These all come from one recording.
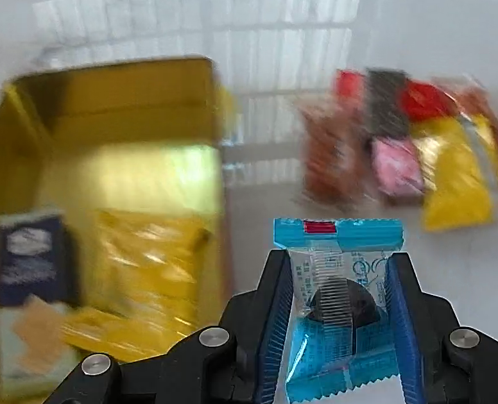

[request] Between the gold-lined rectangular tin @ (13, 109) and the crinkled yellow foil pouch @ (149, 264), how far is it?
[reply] Around 181 mm, point to point.
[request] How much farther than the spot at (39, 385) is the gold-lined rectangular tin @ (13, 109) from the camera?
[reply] I'd say 94 mm.
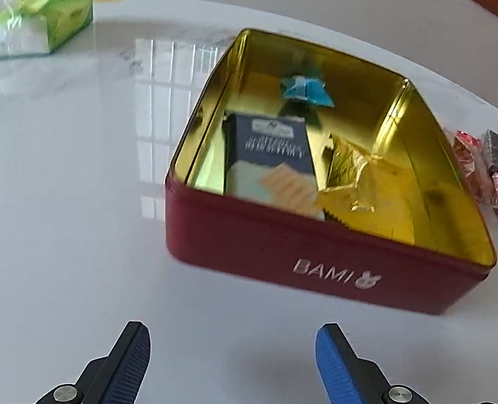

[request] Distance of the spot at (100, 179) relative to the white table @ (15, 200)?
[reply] The distance is about 58 mm.
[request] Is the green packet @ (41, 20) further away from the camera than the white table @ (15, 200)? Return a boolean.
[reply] true
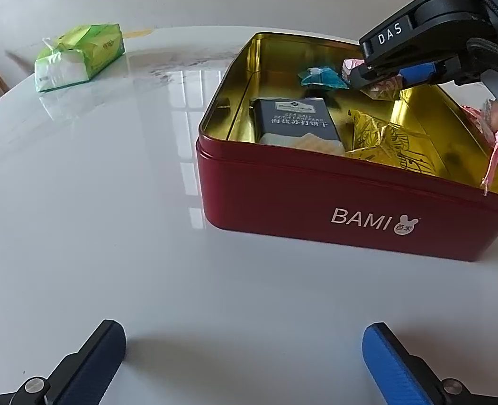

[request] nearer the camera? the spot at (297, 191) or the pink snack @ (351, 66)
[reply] Should be the spot at (297, 191).
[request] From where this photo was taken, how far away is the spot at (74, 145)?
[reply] Approximately 212 mm.
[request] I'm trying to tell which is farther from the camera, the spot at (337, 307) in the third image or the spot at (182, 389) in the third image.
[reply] The spot at (337, 307) in the third image is further away.
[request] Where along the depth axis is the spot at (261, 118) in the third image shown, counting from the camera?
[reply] 194 mm.
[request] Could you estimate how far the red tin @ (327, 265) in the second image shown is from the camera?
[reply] Close to 147 mm.
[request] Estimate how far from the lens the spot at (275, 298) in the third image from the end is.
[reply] That's 99 mm.
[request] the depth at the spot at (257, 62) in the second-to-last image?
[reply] Looks like 313 mm.
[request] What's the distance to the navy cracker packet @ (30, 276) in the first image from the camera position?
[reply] 213 mm.
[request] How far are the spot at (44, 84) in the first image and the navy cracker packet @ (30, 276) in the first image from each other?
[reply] Approximately 150 mm.
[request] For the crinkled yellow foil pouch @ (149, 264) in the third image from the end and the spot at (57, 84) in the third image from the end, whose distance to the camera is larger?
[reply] The spot at (57, 84) in the third image from the end, by depth.
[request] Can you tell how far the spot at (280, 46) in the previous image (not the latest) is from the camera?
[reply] 299 mm or so.
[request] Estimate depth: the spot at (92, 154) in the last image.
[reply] It's 202 mm away.
